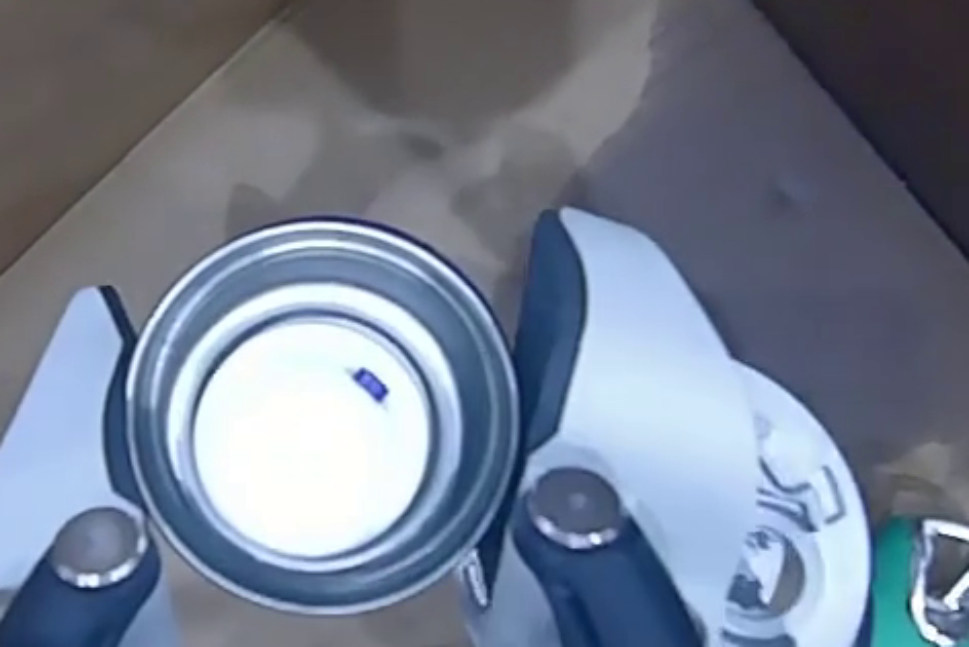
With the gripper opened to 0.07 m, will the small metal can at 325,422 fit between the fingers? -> yes
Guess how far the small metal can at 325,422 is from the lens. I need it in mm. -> 101
